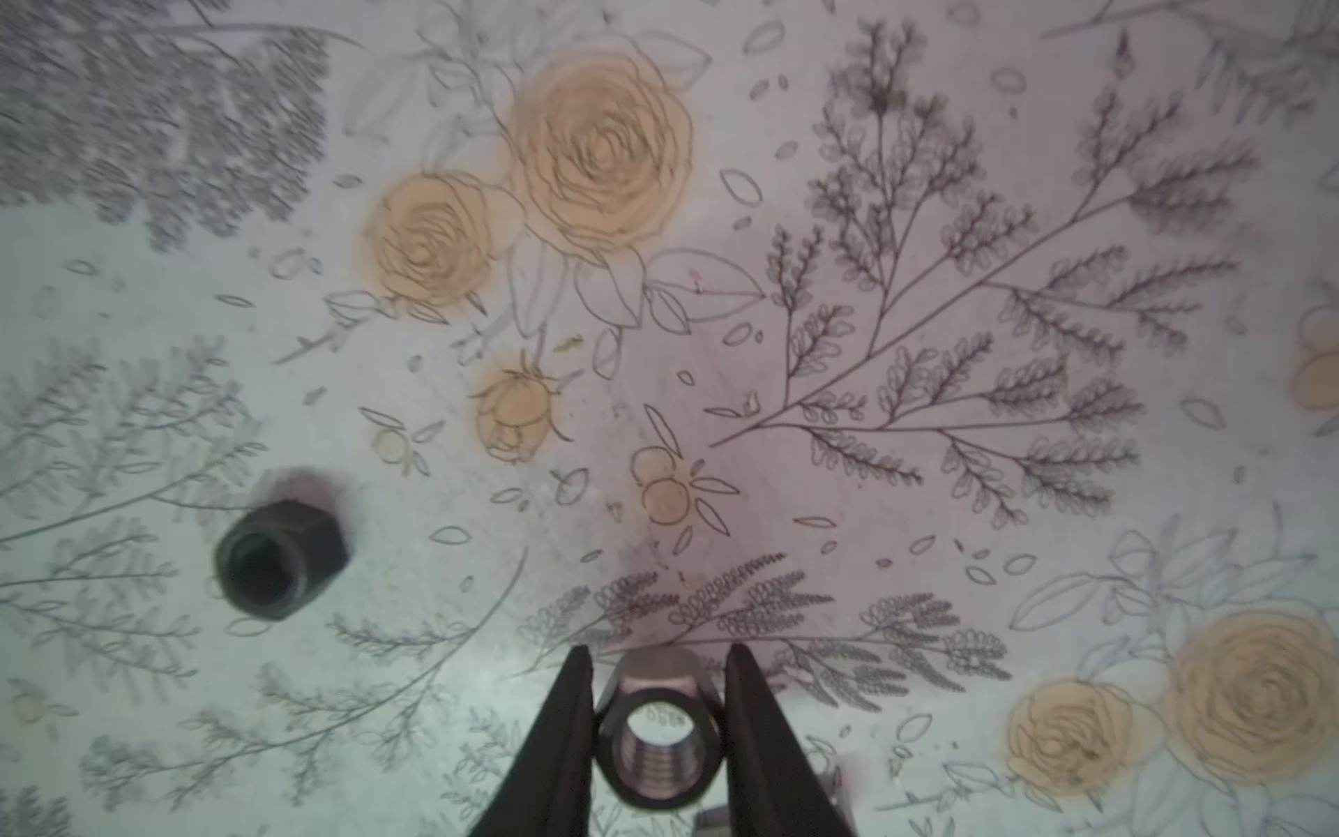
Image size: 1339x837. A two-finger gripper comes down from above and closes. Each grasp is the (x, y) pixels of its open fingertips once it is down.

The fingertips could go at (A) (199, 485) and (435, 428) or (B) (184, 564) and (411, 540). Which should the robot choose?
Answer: B

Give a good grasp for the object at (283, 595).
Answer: [[250, 460], [340, 644]]

